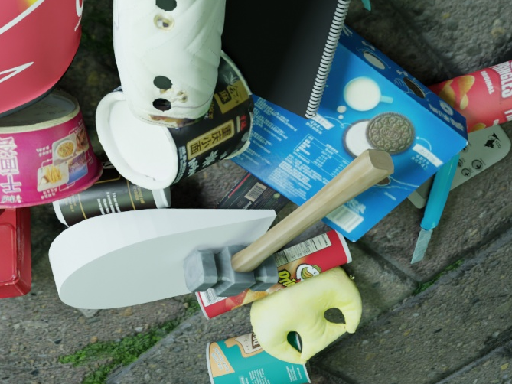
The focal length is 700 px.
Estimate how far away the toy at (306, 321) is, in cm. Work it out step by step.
Edge pixels: (257, 342), (361, 297)
Actual size across the line of sight: about 16.5 cm
Size in pixels = sqrt((361 - 257)^2 + (342 - 297)^2) = 113 px
Distance = focal length * actual size / size in pixels = 700 * 16.5 / 113 = 102.2 cm
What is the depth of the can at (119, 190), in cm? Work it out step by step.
Edge pixels: (54, 209), (169, 187)
Actual size across the line of sight: about 14.0 cm
Size in pixels = sqrt((169 - 54)^2 + (209 - 187)^2) = 117 px
Distance = focal length * actual size / size in pixels = 700 * 14.0 / 117 = 83.8 cm
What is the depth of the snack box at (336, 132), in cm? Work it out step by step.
Edge pixels: (251, 87), (400, 203)
Actual size across the line of sight: about 20.9 cm
Size in pixels = sqrt((400 - 251)^2 + (203 - 87)^2) = 189 px
Distance = focal length * actual size / size in pixels = 700 * 20.9 / 189 = 77.4 cm
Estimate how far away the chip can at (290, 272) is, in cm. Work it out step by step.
Edge pixels: (199, 304), (347, 243)
Actual size across the line of sight: about 22.1 cm
Size in pixels = sqrt((347 - 199)^2 + (304 - 243)^2) = 160 px
Distance = focal length * actual size / size in pixels = 700 * 22.1 / 160 = 96.7 cm
